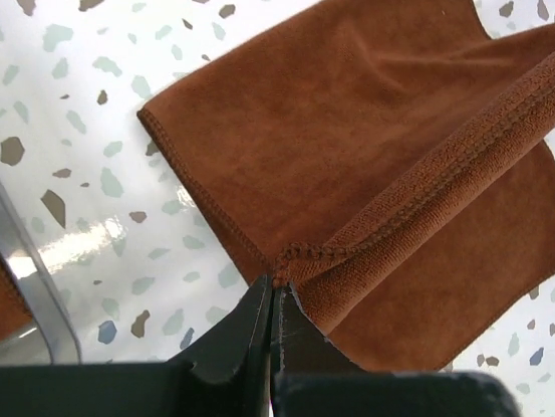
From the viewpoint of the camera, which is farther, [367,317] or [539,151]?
[539,151]

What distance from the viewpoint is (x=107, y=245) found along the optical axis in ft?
0.895

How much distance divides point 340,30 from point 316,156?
102 millimetres

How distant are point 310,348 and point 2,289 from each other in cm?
23.4

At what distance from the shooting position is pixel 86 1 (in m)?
0.277

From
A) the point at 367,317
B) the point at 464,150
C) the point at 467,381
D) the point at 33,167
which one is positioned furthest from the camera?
the point at 367,317

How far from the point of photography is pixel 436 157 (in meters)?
0.171

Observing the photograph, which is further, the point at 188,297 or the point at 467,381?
the point at 188,297

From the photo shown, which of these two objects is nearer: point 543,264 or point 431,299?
point 431,299

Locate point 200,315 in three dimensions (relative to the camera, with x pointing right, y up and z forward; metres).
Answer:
(-0.056, -0.077, 0.283)

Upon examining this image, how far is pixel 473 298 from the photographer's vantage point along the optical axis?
324mm

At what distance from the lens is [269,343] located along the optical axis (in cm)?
8.9

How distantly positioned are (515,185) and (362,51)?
179mm

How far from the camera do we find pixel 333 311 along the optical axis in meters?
0.153

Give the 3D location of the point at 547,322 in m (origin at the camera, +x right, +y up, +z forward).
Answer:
(0.248, -0.104, 0.342)

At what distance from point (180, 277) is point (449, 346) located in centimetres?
22.6

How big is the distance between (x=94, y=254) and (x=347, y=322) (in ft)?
0.623

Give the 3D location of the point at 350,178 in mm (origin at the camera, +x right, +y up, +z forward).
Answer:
(55, 22, 290)

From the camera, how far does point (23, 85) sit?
26.7cm

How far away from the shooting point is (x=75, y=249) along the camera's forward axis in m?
0.269

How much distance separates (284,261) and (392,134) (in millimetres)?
194

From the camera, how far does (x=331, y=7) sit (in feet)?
1.000

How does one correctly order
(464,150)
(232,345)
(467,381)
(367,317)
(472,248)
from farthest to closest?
(472,248)
(367,317)
(464,150)
(232,345)
(467,381)
